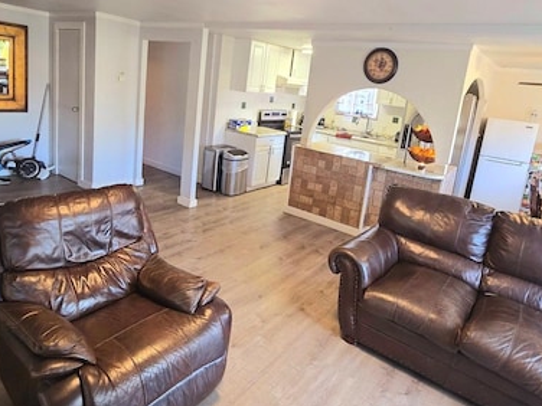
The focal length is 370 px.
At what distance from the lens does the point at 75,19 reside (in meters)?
4.51

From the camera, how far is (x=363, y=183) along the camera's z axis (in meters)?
4.25

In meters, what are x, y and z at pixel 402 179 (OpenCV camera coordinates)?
(1.43, -0.28, 4.02)

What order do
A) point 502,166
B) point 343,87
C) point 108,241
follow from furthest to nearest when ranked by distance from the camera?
1. point 502,166
2. point 343,87
3. point 108,241

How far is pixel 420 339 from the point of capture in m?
2.31

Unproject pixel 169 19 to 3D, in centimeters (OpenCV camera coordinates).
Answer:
(-122, -223, 421)

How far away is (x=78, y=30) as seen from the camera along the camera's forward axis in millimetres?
4525

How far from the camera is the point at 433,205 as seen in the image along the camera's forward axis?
283 centimetres

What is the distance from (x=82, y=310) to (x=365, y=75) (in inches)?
144

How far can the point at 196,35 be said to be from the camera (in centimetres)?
419

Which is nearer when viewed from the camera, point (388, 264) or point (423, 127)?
point (388, 264)

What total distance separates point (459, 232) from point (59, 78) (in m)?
5.20

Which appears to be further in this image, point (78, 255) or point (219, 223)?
point (219, 223)

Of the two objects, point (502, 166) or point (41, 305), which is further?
point (502, 166)

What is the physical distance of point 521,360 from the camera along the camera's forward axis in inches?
77.4

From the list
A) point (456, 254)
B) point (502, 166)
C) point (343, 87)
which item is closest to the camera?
point (456, 254)

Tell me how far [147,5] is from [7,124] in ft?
9.60

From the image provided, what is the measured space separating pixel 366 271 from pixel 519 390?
0.95 m

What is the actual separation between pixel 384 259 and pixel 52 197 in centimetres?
213

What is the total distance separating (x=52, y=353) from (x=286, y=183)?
5048mm

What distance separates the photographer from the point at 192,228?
13.6 ft

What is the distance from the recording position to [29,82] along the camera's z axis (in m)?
4.95

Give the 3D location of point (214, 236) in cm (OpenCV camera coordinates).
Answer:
(-61, 33, 399)
